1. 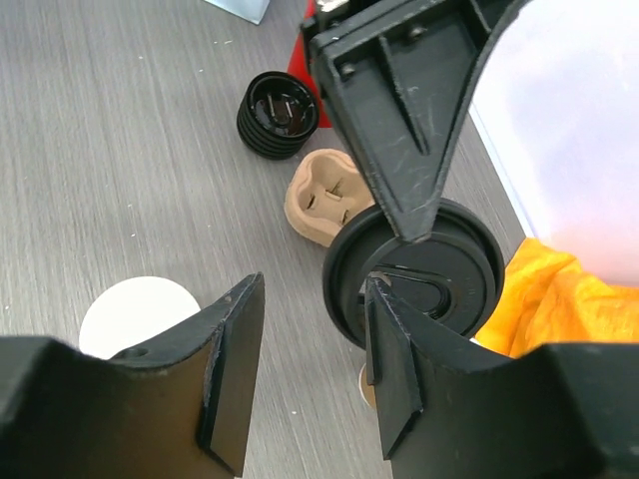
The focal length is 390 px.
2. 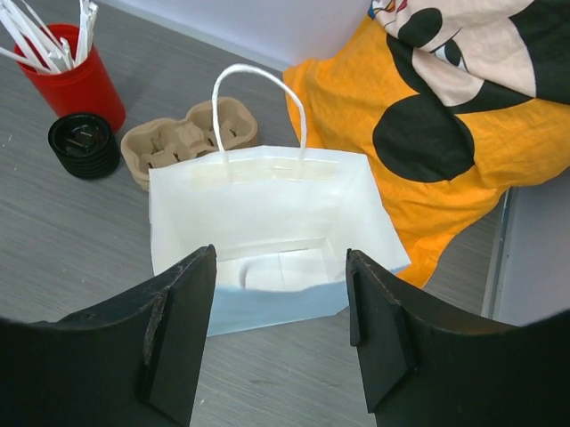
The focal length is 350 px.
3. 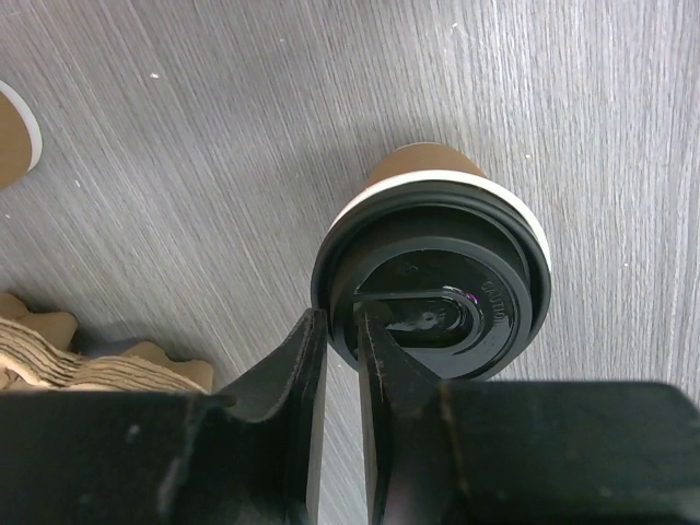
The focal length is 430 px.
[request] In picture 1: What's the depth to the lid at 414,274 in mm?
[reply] about 200 millimetres
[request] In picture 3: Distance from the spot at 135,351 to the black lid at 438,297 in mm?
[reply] about 248 millimetres
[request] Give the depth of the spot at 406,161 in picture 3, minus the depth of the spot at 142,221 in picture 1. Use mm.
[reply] -232 millimetres
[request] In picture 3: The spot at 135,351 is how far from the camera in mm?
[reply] about 305 millimetres
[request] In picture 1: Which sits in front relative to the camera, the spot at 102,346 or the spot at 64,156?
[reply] the spot at 102,346
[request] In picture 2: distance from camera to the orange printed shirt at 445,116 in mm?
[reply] about 449 millimetres
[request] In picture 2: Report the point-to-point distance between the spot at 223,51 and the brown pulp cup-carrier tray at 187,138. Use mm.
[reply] about 292 millimetres
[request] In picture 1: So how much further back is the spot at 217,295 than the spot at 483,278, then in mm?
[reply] about 215 millimetres
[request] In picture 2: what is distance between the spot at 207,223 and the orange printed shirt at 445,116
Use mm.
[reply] about 331 millimetres
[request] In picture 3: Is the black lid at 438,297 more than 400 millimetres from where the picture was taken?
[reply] no
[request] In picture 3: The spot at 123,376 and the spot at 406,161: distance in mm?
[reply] about 220 millimetres
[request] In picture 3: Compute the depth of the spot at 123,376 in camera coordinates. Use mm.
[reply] about 270 millimetres
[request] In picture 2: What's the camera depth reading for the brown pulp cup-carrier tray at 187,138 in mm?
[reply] about 553 millimetres
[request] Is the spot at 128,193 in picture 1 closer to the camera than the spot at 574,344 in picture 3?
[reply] no
